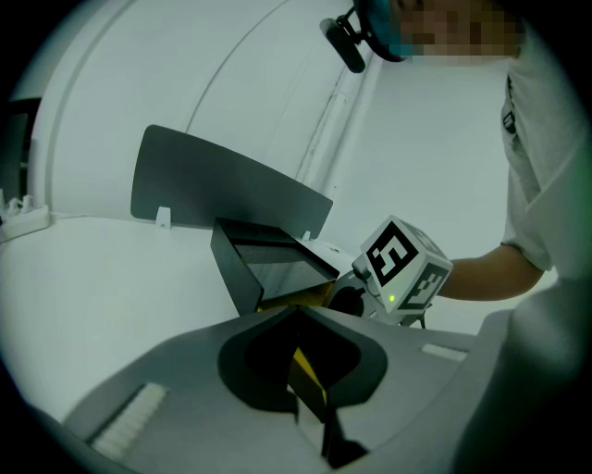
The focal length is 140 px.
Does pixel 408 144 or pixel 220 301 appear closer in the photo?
pixel 220 301

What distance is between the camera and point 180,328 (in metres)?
0.126

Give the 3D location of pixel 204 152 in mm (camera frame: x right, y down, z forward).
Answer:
(-233, -217, 287)

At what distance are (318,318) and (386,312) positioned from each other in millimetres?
108

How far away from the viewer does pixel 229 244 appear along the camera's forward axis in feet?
0.722

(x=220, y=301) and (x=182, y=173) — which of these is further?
(x=182, y=173)

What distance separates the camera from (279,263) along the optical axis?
10.73 inches

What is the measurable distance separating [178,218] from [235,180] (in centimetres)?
19.5

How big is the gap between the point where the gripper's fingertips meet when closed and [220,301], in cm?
16.2

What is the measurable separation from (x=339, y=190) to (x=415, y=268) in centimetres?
86.0

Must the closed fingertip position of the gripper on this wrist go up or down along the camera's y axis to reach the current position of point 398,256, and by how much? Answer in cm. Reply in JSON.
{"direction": "up", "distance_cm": 3.4}

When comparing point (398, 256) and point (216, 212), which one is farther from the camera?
point (216, 212)

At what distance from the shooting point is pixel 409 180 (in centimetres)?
63.3

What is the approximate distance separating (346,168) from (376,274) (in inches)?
33.60

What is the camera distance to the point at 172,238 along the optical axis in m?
0.275

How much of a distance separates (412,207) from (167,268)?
1000 millimetres

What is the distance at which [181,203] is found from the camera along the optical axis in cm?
30.8

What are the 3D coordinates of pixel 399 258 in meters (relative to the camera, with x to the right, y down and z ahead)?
(0.096, 0.021, 0.113)

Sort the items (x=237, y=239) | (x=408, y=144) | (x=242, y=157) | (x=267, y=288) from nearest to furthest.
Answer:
(x=267, y=288) → (x=237, y=239) → (x=242, y=157) → (x=408, y=144)

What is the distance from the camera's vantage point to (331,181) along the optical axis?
75.6 centimetres

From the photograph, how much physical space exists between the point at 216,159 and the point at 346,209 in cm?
75.8

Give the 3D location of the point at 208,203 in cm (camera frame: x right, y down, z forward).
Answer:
(-25.3, -9.7, 35.9)

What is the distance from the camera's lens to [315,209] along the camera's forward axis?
67.8 centimetres

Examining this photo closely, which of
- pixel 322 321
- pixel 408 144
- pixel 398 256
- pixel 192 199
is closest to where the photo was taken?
pixel 322 321

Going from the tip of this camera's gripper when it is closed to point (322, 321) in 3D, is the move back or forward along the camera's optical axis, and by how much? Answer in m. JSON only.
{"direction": "back", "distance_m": 0.032}

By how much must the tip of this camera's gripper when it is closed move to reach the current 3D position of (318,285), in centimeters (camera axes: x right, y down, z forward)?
(3.5, 4.1, 15.0)

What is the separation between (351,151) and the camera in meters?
0.723
